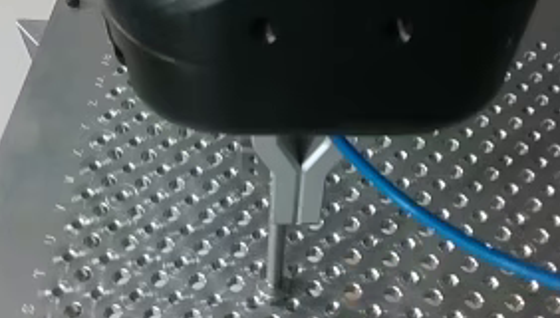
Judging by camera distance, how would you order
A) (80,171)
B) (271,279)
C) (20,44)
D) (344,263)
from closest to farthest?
(271,279), (344,263), (80,171), (20,44)

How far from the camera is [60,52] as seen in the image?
1.340ft

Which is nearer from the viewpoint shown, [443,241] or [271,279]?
[271,279]

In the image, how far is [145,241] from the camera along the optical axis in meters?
0.32

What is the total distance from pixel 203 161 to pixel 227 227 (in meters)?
0.05

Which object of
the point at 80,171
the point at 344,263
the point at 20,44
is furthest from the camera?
the point at 20,44

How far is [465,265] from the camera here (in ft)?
1.05

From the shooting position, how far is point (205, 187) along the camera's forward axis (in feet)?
1.14

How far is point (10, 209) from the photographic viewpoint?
33.3 cm

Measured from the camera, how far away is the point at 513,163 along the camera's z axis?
360 millimetres

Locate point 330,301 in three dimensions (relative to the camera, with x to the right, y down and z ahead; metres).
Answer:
(0.026, 0.072, 0.306)

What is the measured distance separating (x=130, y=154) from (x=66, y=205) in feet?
0.16

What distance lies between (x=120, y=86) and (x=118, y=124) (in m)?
0.03

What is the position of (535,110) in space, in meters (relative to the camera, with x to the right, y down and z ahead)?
(0.159, -0.030, 0.386)

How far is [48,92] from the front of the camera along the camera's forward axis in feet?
1.27

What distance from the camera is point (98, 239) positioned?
32.5 centimetres

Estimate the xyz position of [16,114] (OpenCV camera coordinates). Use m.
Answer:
(-0.166, -0.028, 0.375)

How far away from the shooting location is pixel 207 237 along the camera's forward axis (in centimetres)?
32.6

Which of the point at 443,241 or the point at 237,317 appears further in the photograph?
the point at 443,241

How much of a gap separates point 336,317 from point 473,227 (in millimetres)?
93

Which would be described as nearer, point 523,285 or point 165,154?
point 523,285

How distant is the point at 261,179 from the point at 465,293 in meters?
0.13

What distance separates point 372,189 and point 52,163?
188 mm
